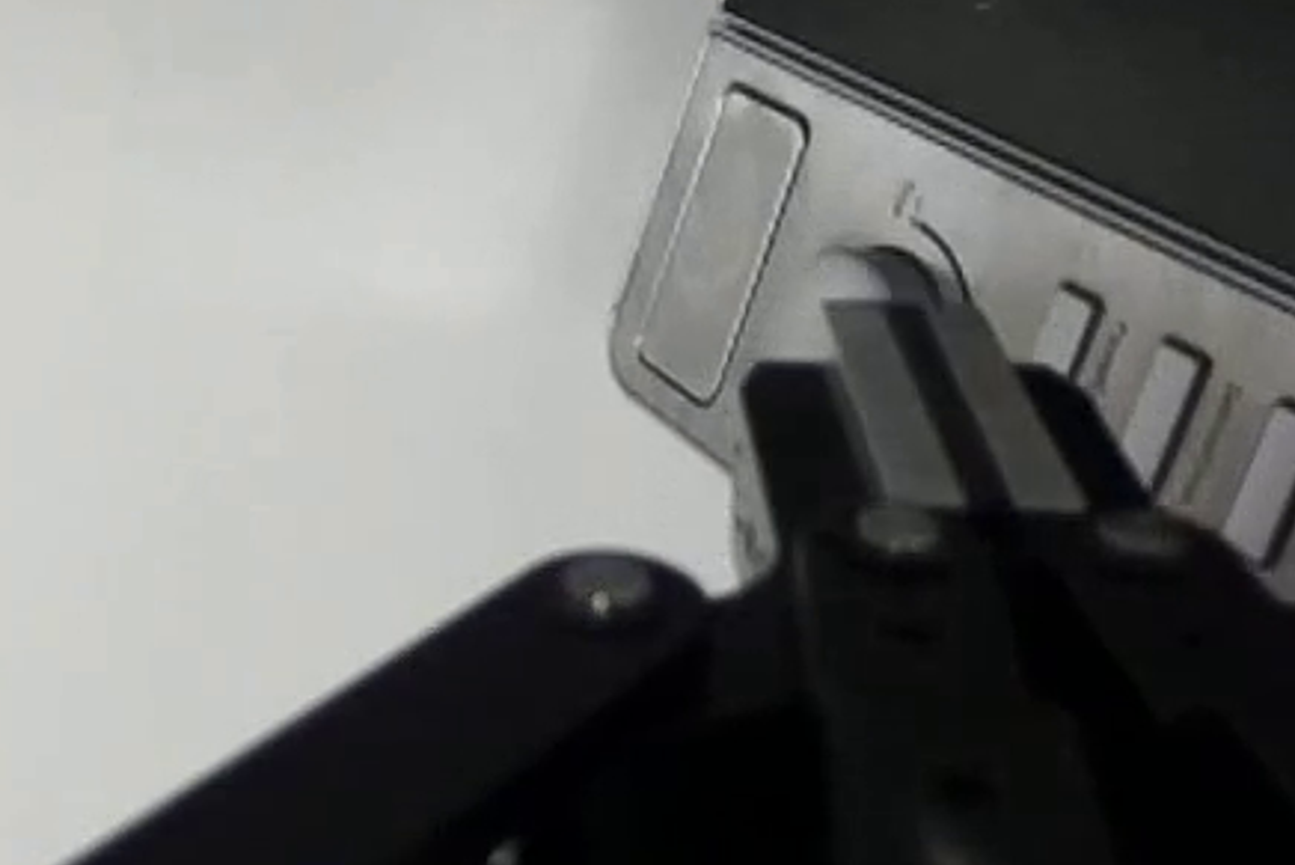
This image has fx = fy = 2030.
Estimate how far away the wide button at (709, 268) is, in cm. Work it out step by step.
Real size ≈ 5.8 cm
Edge pixels: (669, 384), (768, 103)
Size in pixels = sqrt((768 - 669)^2 + (384 - 103)^2) = 298 px
Distance from the camera = focal length * real size / size in pixels = 2030 * 5.8 / 298 = 39.5 cm
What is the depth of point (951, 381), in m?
0.151
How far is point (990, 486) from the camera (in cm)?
13.5
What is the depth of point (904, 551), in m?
0.121
